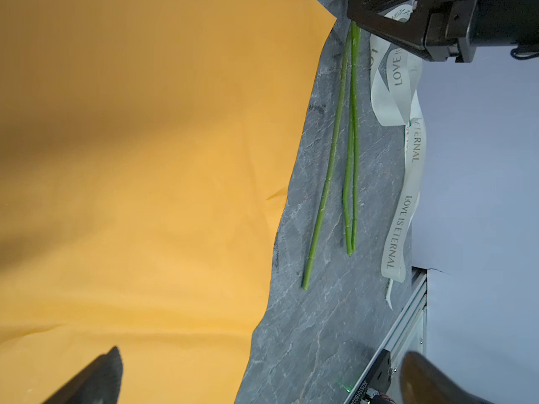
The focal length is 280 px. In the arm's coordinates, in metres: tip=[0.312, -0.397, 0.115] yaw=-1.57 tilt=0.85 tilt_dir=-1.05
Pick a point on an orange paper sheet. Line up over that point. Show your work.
Orange paper sheet: at (76, 108)
Going straight down, the gripper lands at: (132, 295)
Error right in the picture: about -0.024 m
Error up in the picture: about 0.091 m
Picture right, in the arm's axes = (cos(yaw), sin(yaw)) = (cos(-1.57), sin(-1.57)) = (0.001, -1.000)
Picture up, in the arm's axes = (-sin(yaw), cos(yaw)) = (1.000, 0.001)
Move = error right * picture right + error up * picture up = -0.024 * (0.001, -1.000) + 0.091 * (1.000, 0.001) = (0.091, 0.024) m
New position = tip + move = (0.312, -0.397) + (0.091, 0.024) = (0.403, -0.373) m
Length of the move = sqrt(0.091^2 + 0.024^2) = 0.094 m
Lined up to begin with (within 0.02 m)? 0.094 >= 0.02, so no
